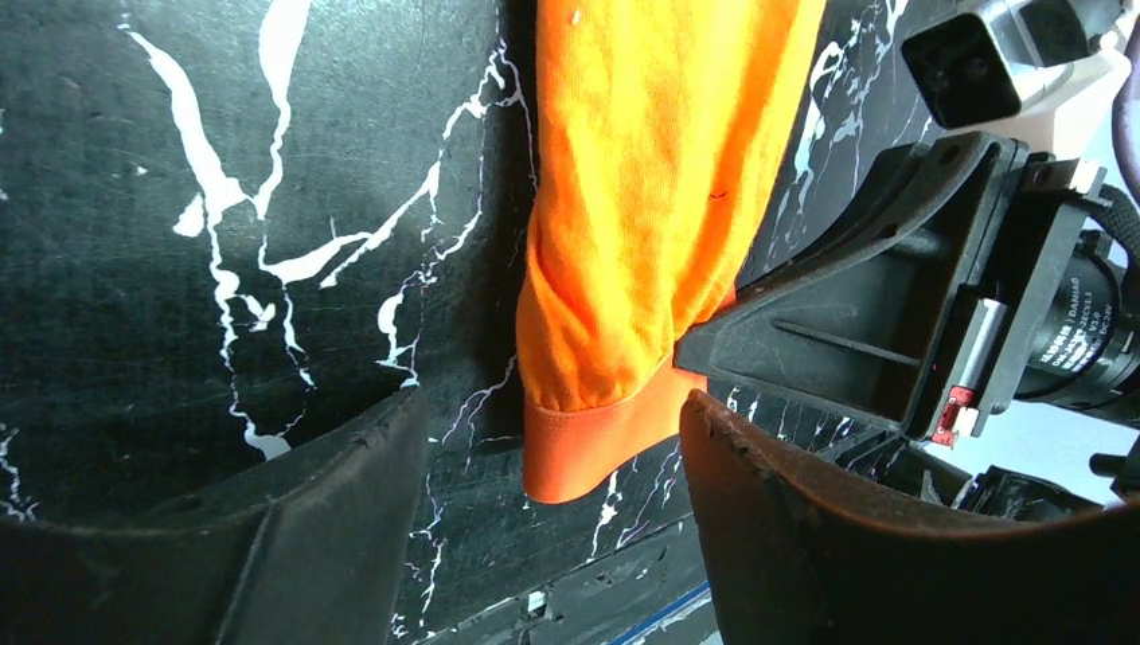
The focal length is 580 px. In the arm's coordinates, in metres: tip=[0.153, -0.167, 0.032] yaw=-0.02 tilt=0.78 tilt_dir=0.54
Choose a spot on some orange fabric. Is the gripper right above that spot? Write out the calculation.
Orange fabric: pixel (671, 77)
Spot straight below the gripper: (535, 386)
Gap right in the image ≈ 0.040 m
Gap up in the image ≈ 0.074 m
Image right, in the arm's axes = (cos(yaw), sin(yaw)) = (cos(-0.02), sin(-0.02)) = (1.000, -0.020)
Image up, in the arm's axes = (-sin(yaw), cos(yaw)) = (0.020, 1.000)
Move = gap right · image right + gap up · image up = 0.040 · (1.000, -0.020) + 0.074 · (0.020, 1.000) = (0.041, 0.073) m
Goal = tip + move = (0.153, -0.167) + (0.041, 0.073) = (0.194, -0.094) m
Length of the move = √(0.041² + 0.073²) = 0.084 m
Lined up (within 0.02 m)? 0.084 ≥ 0.02, so no
